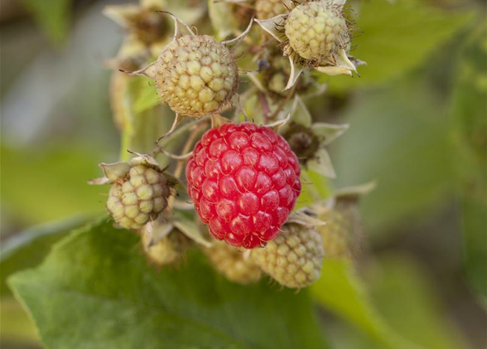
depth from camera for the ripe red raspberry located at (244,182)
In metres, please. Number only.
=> 0.169
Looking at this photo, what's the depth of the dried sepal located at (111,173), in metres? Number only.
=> 0.176
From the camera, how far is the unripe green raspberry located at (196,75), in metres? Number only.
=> 0.166
